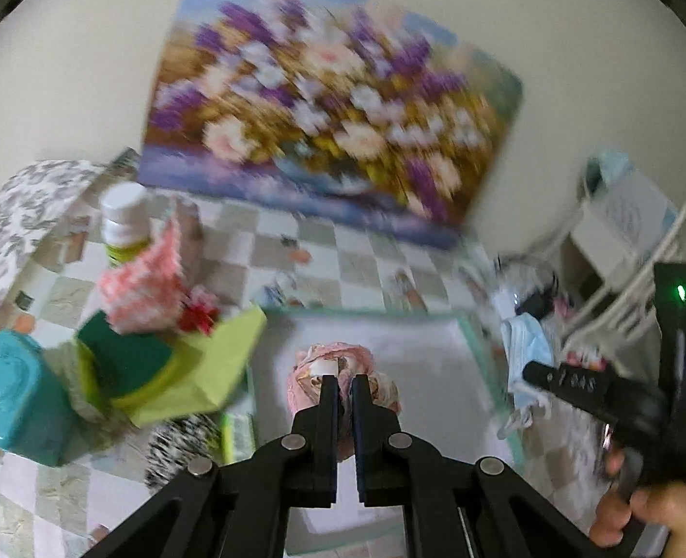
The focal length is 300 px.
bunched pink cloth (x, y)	[342, 367]
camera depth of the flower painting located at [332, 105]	39.9 centimetres
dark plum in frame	no
